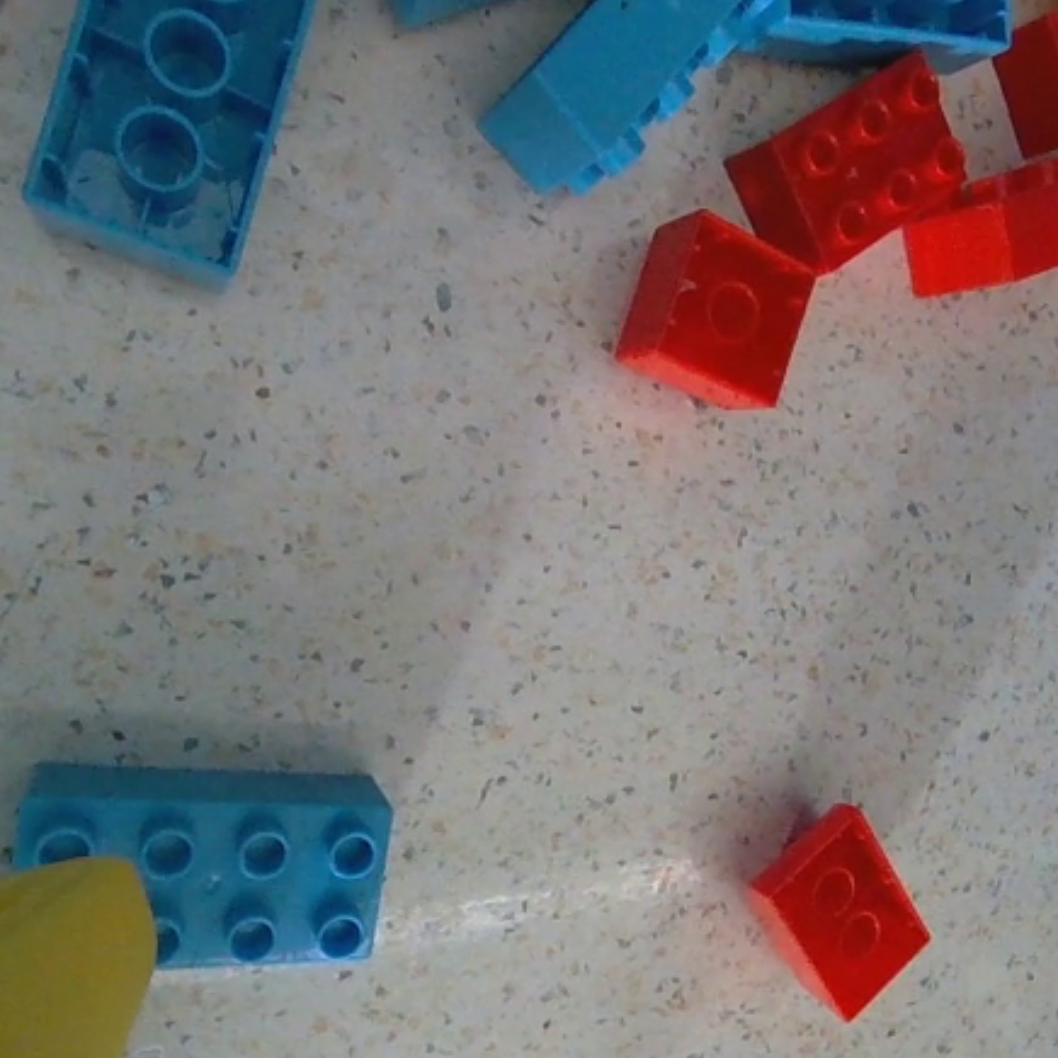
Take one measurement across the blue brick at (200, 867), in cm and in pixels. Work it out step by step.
True size ≈ 3.5 cm
Opposite edges: (197, 963), (205, 769)
Size in pixels = √((205 − 197)² + (963 − 769)²) = 194 px
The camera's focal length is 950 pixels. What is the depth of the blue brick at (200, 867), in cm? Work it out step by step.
Distance from the camera = focal length × true size / size in pixels = 950 × 3.5 / 194 = 17.1 cm
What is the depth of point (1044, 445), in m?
0.271
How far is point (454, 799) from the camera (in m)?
0.209
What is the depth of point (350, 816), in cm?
18.0
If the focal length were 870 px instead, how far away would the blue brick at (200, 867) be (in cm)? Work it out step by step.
Distance from the camera = focal length × true size / size in pixels = 870 × 3.5 / 194 = 15.7 cm
